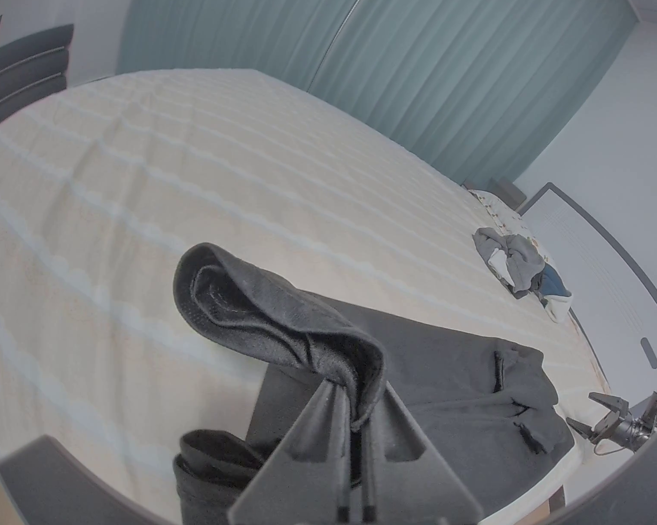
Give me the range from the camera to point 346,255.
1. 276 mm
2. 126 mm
1. 276 mm

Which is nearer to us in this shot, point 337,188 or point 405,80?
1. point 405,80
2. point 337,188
2. point 337,188

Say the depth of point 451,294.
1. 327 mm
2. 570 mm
1. 327 mm

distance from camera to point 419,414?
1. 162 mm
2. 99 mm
1. 162 mm

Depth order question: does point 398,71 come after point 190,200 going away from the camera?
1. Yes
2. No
1. Yes

